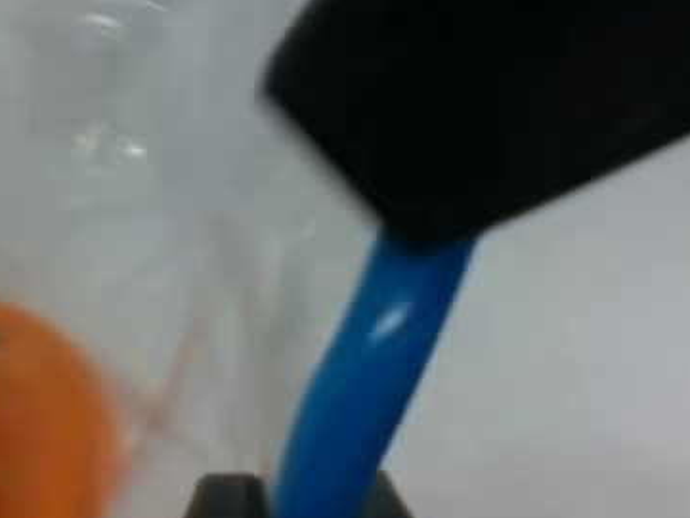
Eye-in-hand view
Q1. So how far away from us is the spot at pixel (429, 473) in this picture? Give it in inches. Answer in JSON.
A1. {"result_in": 10.7}

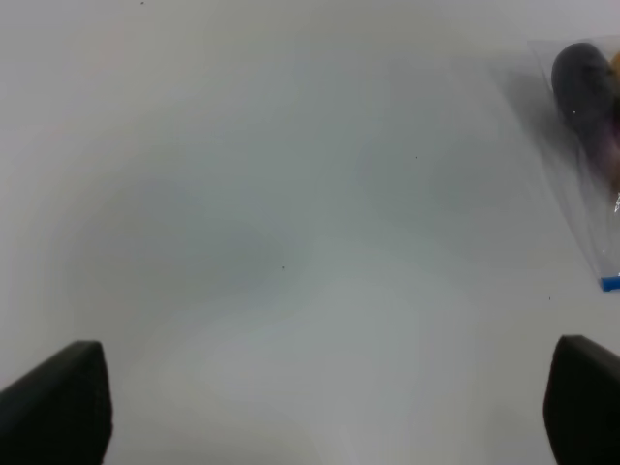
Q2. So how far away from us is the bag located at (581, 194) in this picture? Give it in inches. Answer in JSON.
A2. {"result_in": 15.4}

